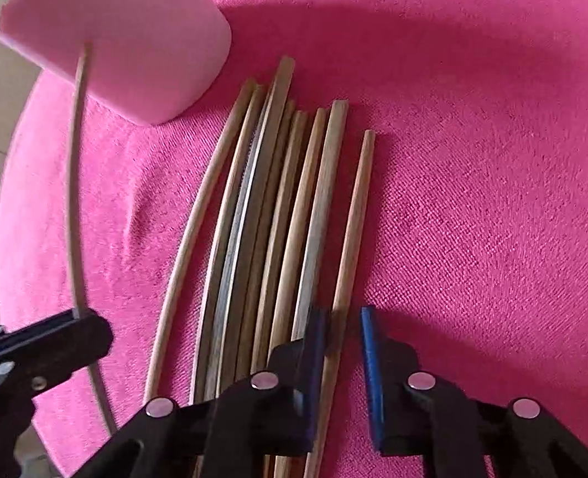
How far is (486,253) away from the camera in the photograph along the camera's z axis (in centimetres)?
11.8

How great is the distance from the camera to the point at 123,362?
165 mm

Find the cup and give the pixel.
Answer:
[120, 16]

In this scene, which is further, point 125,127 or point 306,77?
point 125,127

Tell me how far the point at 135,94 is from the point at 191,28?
4.0 cm

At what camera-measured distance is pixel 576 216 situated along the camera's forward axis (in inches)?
4.17

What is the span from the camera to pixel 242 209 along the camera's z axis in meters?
0.145

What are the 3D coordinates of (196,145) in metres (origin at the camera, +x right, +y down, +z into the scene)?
(-0.050, -0.046, 0.162)

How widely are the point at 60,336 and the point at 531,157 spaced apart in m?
0.200

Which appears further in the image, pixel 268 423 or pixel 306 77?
pixel 306 77

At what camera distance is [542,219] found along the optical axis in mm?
111

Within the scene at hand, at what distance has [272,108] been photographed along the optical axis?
145mm

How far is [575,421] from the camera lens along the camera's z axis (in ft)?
0.312

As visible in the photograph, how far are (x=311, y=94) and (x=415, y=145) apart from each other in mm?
53

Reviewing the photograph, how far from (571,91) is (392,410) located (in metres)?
0.158

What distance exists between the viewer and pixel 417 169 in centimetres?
12.9

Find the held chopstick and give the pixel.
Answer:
[74, 177]

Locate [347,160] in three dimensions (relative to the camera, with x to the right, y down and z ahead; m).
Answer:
(0.022, -0.033, 0.138)

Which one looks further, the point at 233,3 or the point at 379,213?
the point at 233,3
